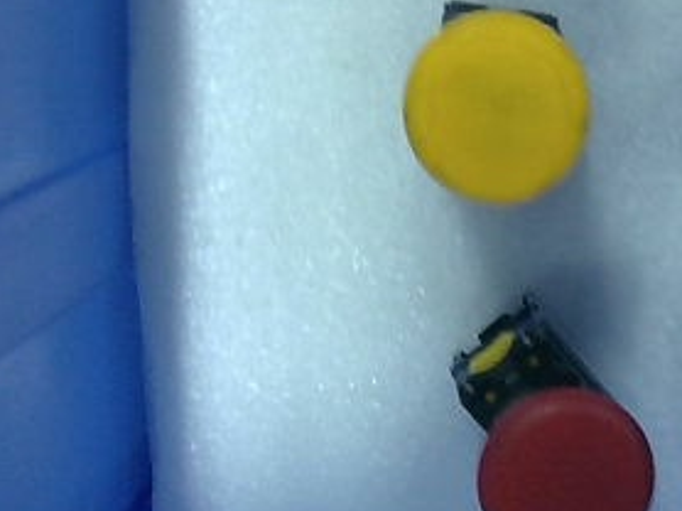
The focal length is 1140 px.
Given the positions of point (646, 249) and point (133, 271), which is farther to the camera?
point (133, 271)

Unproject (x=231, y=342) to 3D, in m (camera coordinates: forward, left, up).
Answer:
(0.324, 0.030, -0.024)

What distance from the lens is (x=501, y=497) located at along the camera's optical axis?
24.2cm

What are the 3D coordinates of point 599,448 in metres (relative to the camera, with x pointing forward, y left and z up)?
(0.238, -0.054, -0.041)

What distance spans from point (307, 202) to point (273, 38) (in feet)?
0.148

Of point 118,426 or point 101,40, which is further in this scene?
point 118,426

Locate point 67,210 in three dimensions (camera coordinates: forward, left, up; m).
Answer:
(0.283, 0.065, 0.011)

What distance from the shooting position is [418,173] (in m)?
0.308

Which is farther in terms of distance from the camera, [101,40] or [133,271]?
[133,271]

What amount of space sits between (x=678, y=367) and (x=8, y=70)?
188mm

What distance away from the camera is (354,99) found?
30.5 cm

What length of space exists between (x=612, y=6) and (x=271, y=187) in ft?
0.341

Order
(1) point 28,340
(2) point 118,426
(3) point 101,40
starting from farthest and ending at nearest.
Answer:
(2) point 118,426 > (3) point 101,40 > (1) point 28,340

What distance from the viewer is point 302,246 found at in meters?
0.316

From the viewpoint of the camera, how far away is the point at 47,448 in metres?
0.283

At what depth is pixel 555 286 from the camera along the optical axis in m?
0.310

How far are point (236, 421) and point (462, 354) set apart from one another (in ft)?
0.223

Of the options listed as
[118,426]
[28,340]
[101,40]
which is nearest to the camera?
[28,340]

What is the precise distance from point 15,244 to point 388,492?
13.0 centimetres

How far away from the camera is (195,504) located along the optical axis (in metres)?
0.335

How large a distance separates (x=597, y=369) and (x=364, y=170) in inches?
3.35

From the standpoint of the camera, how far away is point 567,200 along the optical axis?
30.4cm

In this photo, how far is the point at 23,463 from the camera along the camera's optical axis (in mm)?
270
